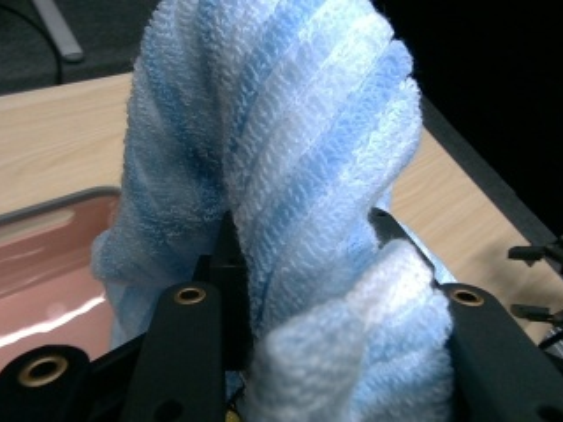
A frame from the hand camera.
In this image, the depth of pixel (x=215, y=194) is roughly 11 cm.
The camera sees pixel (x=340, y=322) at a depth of 6 cm.
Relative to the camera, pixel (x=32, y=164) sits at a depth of 42 cm.
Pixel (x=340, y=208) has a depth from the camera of 7 cm.
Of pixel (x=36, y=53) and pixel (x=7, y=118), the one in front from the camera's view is pixel (x=7, y=118).
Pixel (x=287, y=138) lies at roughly 7 cm from the camera.
